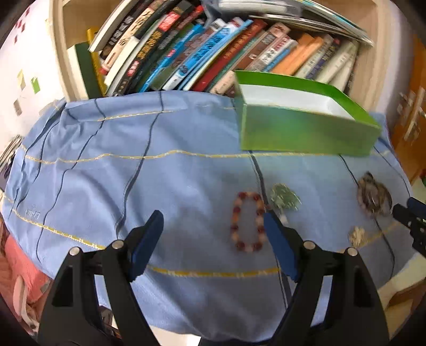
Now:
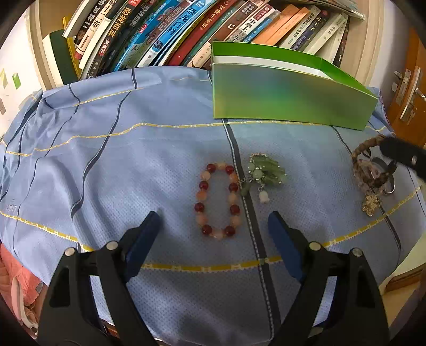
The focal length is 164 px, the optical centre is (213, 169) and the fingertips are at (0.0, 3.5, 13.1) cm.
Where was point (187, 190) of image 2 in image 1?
[223, 213]
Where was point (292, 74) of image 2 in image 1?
[307, 115]
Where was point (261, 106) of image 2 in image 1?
[281, 141]
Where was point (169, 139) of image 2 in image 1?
[203, 167]
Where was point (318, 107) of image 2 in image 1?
[329, 141]
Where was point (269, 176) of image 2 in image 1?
[287, 202]
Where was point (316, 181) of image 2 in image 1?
[325, 208]
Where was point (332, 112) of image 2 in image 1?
[341, 143]
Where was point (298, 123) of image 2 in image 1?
[311, 154]
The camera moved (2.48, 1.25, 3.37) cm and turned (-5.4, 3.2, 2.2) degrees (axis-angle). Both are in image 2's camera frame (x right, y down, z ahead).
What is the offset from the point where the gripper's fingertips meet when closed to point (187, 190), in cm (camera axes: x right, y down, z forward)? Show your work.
Match in image 1: (223, 213)
Lens distortion: small
Corrected for the turn = (223, 213) rotated by (5.4, -3.2, -2.2) degrees = (215, 196)
Parallax in x = 215 - 187 = 28 px
Pixels from centre = 215 - 213 = 2 px
Depth = (focal length * move right - pixels from centre * move ahead) / parallax = (164 * 2.48 - 2 * 3.37) / 28 = (406.72 - 6.74) / 28 = 399.98 / 28 = 14.3 cm
Right of the camera = (x - centre x) * depth / focal length = (187 - 213) * 14.3 / 164 = -2.3 cm
Down from the camera = (y - centre y) * depth / focal length = (190 - 169) * 14.3 / 164 = 1.8 cm
Offset = (right, down, depth) - fingertips = (-2.3, 1.8, 14.3) - (0.0, 3.5, 13.1) = (-2.3, -1.7, 1.2) cm
Between the fingers? no
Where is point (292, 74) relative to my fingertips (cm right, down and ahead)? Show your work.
Match in image 1: (307, 115)
Lens distortion: too large to triangulate
Depth ~ 14.5 cm
Right of the camera ~ 8.8 cm
Down from the camera ~ -10.6 cm
Offset = (right, down, depth) - fingertips = (8.8, -10.6, 14.5) - (0.0, 3.5, 13.1) = (8.8, -14.1, 1.4) cm
Between the fingers? no
